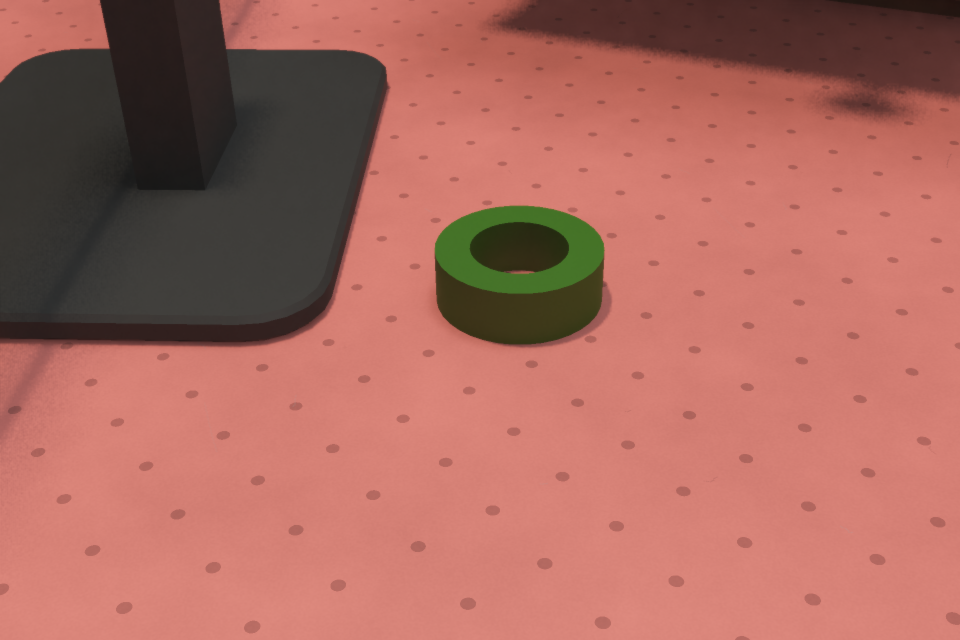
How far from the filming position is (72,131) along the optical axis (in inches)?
18.70

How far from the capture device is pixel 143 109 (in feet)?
1.362

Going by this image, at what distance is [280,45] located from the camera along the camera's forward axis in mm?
574

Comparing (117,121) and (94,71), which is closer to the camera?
(117,121)

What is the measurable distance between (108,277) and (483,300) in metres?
0.124

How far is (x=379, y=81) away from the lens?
51.2 cm

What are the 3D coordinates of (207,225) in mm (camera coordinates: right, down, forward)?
(-95, -33, 411)

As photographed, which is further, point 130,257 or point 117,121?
point 117,121

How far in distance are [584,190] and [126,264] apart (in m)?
0.170

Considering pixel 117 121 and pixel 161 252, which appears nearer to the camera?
pixel 161 252

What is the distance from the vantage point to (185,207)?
42.2cm

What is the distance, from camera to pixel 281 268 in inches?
15.26

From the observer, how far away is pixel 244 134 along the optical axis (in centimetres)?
47.1

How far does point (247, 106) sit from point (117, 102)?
0.184ft

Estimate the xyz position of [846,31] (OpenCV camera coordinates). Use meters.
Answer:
(0.180, -0.142, 0.579)

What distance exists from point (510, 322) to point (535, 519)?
0.255 feet

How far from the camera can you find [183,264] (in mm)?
390

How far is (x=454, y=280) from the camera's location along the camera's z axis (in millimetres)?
365

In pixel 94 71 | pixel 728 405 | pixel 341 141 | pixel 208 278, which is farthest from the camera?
pixel 94 71

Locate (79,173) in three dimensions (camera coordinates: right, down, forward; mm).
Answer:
(-151, -55, 445)

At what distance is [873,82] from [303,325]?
299mm

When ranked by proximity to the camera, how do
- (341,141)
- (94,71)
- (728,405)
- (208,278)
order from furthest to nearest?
1. (94,71)
2. (341,141)
3. (208,278)
4. (728,405)

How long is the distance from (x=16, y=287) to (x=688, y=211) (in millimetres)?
235
